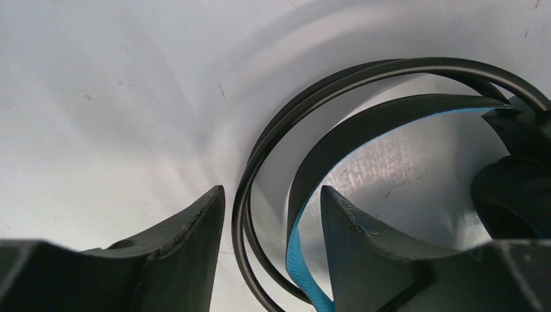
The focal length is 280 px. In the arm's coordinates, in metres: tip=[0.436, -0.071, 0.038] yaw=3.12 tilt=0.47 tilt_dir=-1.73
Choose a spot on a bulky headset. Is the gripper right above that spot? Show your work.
Bulky headset: at (511, 183)
Going straight down, the gripper lands at: (270, 168)
Gap right in the image ≈ 0.128 m
Gap up in the image ≈ 0.002 m
Image right, in the arm's axes = (cos(yaw), sin(yaw)) = (cos(3.12), sin(3.12)) = (-1.000, 0.022)
Image up, in the arm's axes = (-sin(yaw), cos(yaw)) = (-0.022, -1.000)
Move = gap right * image right + gap up * image up = 0.128 * (-1.000, 0.022) + 0.002 * (-0.022, -1.000) = (-0.128, 0.001) m
Target = tip + move = (0.436, -0.071) + (-0.128, 0.001) = (0.308, -0.070) m
Length of the move = sqrt((-0.128)^2 + 0.001^2) = 0.128 m
Lined up (within 0.02 m)? 0.128 >= 0.02, so no
